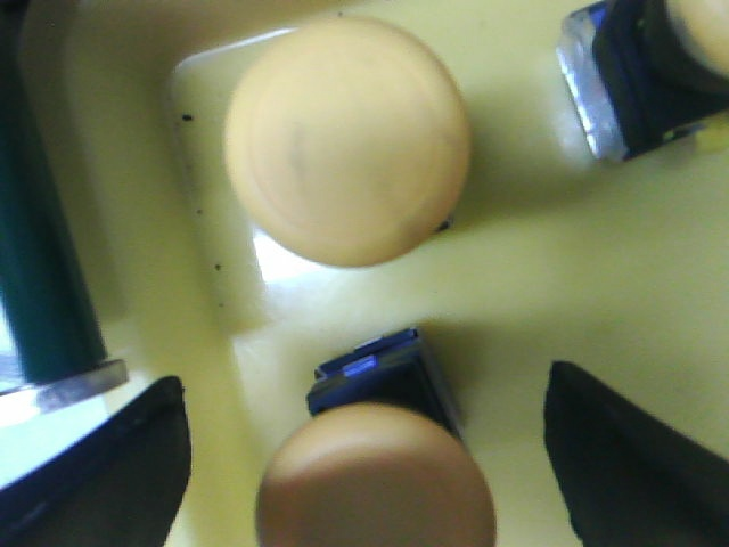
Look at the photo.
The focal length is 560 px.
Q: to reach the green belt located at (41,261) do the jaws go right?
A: no
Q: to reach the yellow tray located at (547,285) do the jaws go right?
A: yes
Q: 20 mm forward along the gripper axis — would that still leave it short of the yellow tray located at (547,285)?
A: yes
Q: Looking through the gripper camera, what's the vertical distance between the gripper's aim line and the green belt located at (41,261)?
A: 34 mm up
